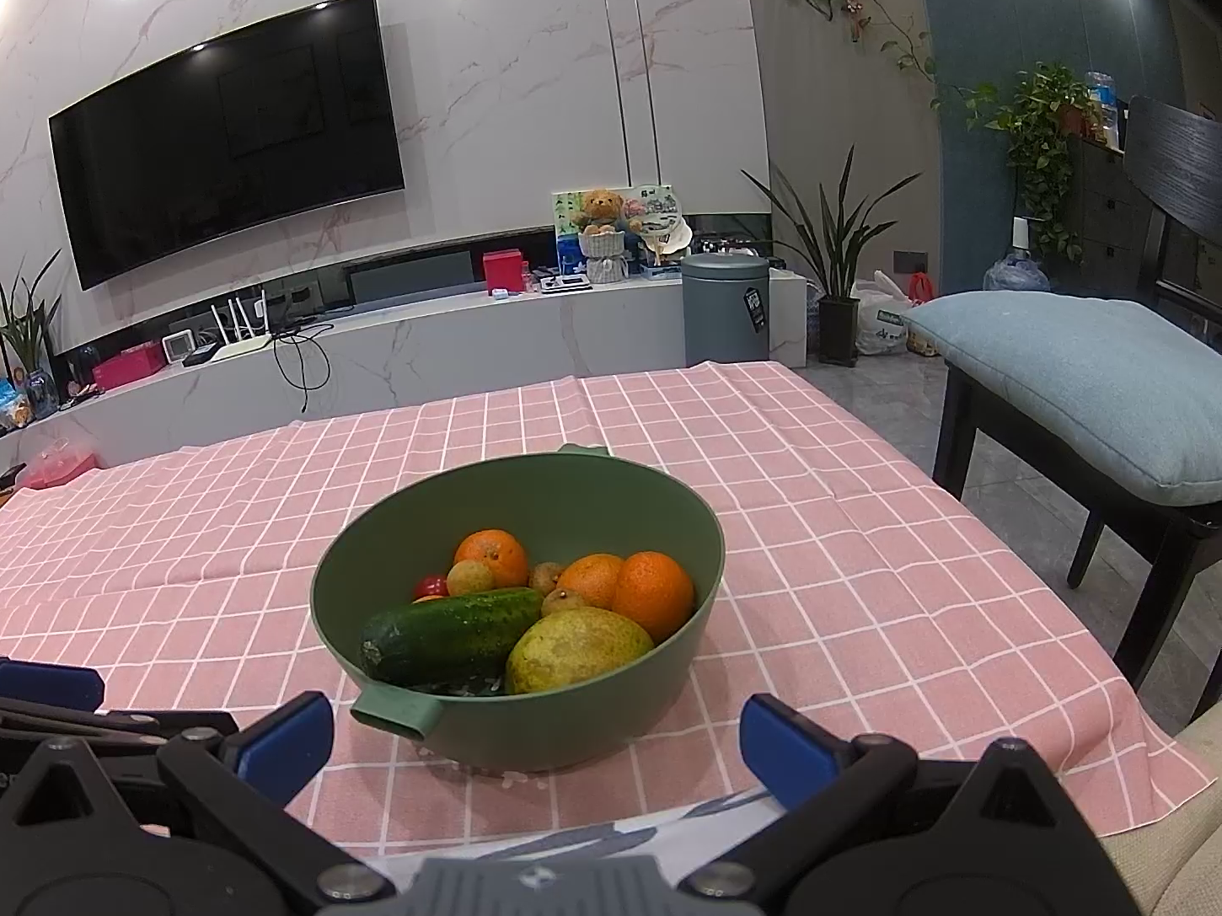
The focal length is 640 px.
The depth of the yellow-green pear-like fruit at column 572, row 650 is 26.9cm.
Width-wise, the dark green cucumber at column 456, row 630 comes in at 3.7cm.
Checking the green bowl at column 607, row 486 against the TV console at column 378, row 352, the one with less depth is the green bowl.
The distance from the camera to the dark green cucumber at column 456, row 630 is 28.2cm.
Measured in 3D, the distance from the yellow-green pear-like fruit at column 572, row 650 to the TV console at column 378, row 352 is 170.3cm.
